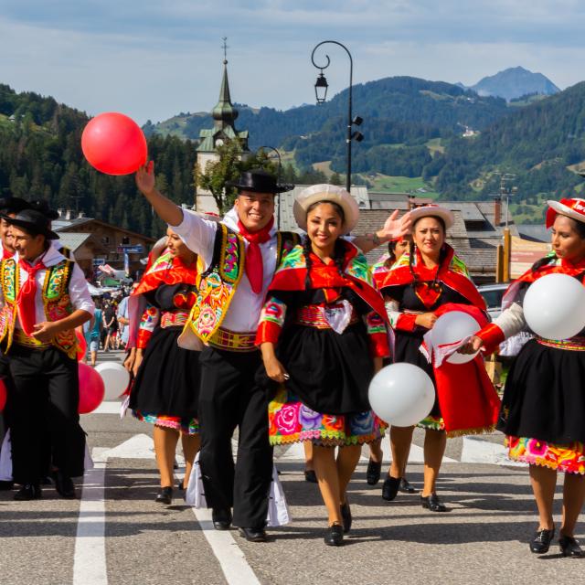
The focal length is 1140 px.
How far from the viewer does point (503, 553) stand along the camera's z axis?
6.23 metres

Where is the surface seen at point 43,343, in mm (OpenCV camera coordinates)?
(-1758, 358, 8070)

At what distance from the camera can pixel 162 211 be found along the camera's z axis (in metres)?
6.07

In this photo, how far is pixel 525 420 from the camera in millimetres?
6191

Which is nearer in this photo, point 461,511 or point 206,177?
point 461,511

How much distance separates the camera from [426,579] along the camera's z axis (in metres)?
5.54

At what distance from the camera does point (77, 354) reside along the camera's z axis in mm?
8336

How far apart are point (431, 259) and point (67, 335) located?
266cm

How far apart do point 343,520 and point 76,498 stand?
7.37 feet

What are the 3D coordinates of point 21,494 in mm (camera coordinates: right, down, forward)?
(-1888, 1411, 7965)

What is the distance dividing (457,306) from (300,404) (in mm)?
1688

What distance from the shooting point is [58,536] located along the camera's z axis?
6.57 meters

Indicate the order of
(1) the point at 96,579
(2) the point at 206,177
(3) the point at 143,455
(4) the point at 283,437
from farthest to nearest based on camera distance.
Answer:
(2) the point at 206,177 > (3) the point at 143,455 > (4) the point at 283,437 > (1) the point at 96,579

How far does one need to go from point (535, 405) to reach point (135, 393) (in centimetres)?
315

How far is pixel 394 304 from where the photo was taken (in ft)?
26.6

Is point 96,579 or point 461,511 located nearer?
point 96,579

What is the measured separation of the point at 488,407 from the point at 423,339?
2.14 ft

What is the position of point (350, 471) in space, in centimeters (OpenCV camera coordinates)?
(34, 104, 668)

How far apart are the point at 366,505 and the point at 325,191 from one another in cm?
245

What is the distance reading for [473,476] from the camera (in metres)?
9.52

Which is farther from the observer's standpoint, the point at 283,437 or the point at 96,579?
the point at 283,437

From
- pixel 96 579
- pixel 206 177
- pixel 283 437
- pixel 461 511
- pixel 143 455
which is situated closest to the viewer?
pixel 96 579

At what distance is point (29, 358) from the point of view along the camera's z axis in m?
8.12
